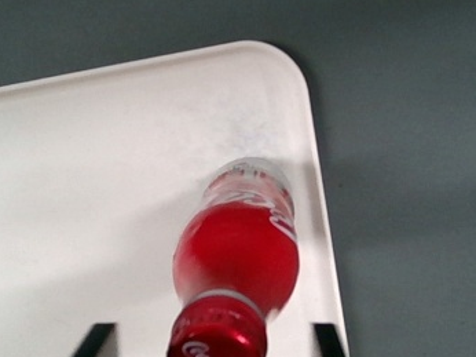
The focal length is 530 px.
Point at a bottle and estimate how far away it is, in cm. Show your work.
Position in the image: (235, 261)
Edges: (174, 261), (283, 303)
Span in the image = sqrt((283 - 174)^2 + (303 - 261)^2) = 117 px
Real span ≈ 4.4 cm
Depth = focal length * real span / span in the image = 530 * 4.4 / 117 = 19.9 cm
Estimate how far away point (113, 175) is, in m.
0.320
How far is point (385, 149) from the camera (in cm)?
31.2
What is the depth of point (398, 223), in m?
0.319
